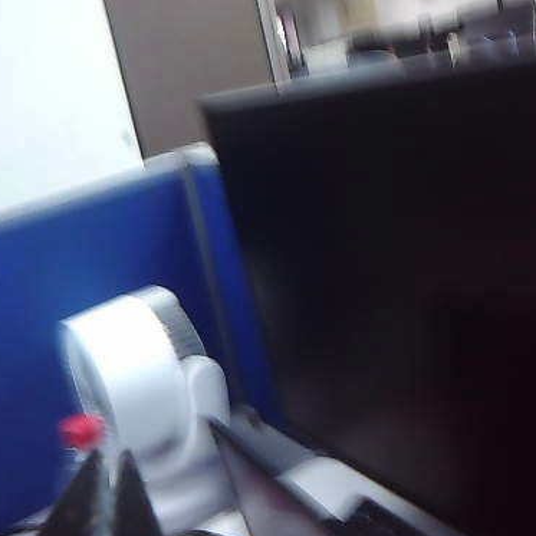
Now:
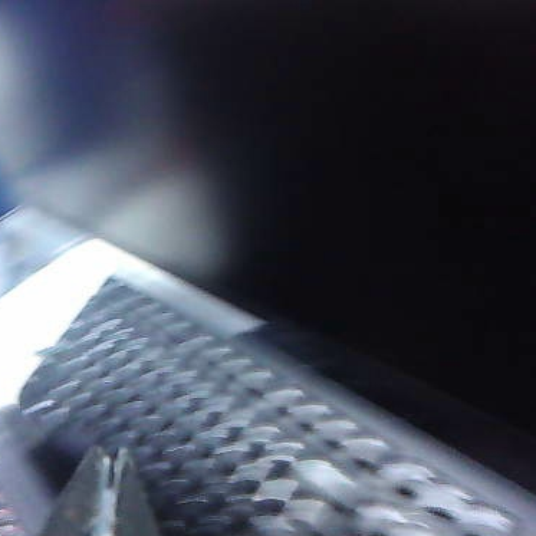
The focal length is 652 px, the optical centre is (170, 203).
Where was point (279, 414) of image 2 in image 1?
out of view
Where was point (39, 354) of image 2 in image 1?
out of view
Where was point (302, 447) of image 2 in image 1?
out of view
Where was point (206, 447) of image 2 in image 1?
out of view
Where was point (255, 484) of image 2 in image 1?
out of view
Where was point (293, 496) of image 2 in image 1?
out of view
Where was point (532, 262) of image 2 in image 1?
out of view
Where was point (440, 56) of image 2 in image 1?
out of view
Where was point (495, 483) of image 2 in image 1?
out of view
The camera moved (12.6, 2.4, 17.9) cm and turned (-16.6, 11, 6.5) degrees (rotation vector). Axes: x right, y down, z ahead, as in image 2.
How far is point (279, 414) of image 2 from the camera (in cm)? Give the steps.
Match in image 1: out of view, so can't triangulate
Depth: about 40.4 cm
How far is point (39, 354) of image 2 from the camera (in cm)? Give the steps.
Match in image 1: out of view, so can't triangulate
Depth: about 60.3 cm
